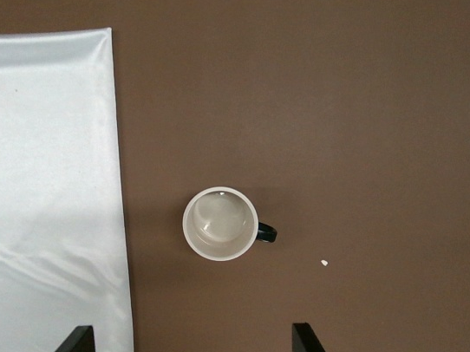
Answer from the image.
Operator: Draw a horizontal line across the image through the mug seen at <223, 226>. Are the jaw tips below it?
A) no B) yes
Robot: B)
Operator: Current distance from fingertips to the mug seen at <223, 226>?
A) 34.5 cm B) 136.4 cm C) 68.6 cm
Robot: A)
